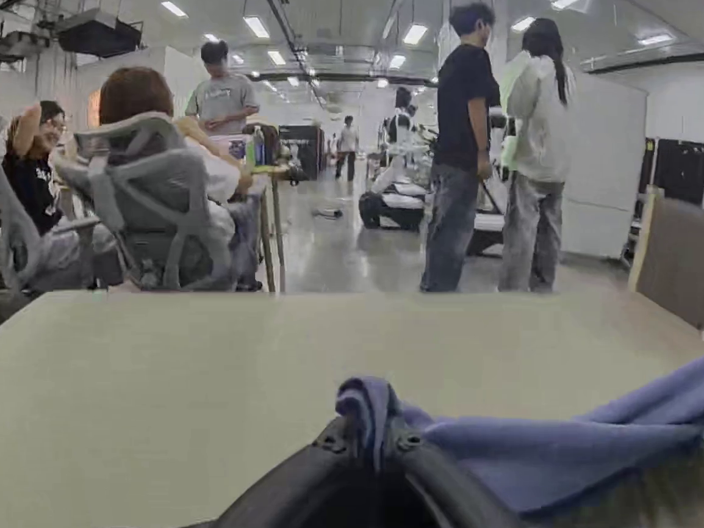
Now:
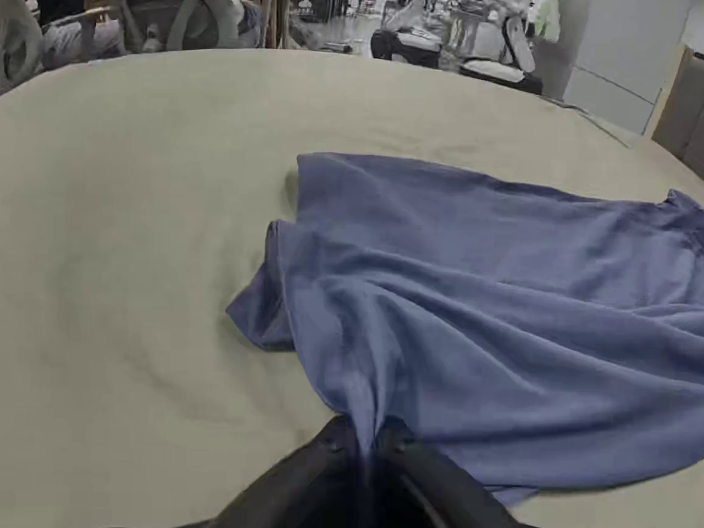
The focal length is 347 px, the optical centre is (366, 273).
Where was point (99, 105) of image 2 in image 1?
[117, 406]
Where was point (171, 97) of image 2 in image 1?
[184, 411]
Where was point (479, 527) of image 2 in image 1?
on the gripper
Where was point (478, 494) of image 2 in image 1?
on the gripper
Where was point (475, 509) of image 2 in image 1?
on the gripper
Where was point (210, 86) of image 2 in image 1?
[216, 391]
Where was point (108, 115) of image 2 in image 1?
[130, 434]
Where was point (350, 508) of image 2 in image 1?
on the gripper
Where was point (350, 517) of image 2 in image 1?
on the gripper
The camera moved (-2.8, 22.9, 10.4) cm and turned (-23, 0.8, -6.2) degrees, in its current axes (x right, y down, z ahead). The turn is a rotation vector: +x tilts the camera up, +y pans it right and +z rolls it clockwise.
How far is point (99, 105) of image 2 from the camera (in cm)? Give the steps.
In image 1: (117, 406)
Lens distortion: too large to triangulate
Depth by eye ≈ 37.2 cm
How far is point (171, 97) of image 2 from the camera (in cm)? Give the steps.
In image 1: (184, 411)
Lens distortion: too large to triangulate
Depth by eye ≈ 39.5 cm
